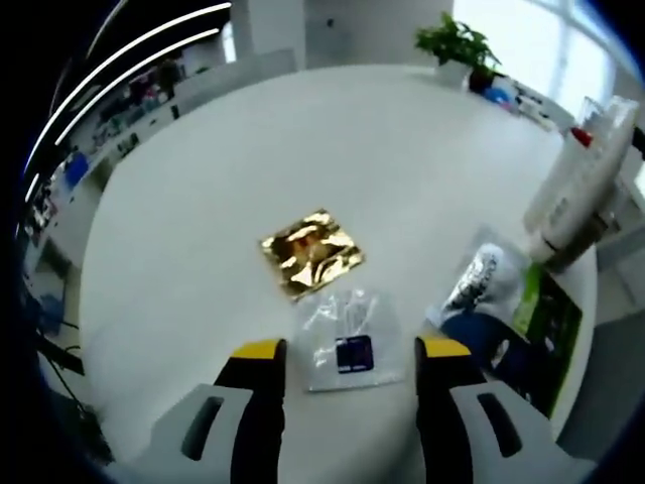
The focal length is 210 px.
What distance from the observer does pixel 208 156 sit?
26.2 centimetres

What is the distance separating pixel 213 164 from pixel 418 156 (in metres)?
0.28

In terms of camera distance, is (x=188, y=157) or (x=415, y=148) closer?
(x=415, y=148)

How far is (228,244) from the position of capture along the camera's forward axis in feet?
0.54

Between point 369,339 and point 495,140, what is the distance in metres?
0.42

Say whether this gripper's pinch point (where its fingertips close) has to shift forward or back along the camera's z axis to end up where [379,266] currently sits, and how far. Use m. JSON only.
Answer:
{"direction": "forward", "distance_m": 0.026}

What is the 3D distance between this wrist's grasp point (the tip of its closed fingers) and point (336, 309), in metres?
0.01

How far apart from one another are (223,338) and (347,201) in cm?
15.1

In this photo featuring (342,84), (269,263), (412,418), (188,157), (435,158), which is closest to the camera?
(412,418)

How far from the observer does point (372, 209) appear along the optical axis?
0.600ft

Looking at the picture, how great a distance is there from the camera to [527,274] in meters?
0.14

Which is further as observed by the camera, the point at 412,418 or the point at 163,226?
the point at 163,226

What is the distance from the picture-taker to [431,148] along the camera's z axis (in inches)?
9.85

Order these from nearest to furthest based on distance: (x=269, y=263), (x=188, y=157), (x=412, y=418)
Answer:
(x=412, y=418), (x=269, y=263), (x=188, y=157)

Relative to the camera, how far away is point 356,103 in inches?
14.17

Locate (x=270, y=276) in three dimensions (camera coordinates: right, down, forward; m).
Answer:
(-0.053, 0.021, 0.147)

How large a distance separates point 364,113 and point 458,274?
31.5 centimetres

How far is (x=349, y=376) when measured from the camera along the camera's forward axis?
0.11 metres

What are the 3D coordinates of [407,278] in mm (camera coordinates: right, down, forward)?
(45, 21, 145)

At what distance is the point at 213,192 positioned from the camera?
0.682ft

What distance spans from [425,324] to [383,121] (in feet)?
1.01

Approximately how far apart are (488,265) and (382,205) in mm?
106

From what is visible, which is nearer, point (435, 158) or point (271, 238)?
point (271, 238)

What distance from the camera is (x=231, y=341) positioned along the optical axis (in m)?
0.12

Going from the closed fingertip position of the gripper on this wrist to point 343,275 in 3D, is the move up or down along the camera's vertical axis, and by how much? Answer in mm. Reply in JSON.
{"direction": "up", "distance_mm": 32}

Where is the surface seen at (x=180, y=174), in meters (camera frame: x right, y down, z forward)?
(-0.247, -0.111, 0.241)

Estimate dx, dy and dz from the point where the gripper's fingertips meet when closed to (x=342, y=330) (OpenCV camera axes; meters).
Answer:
(0.002, 0.000, 0.001)
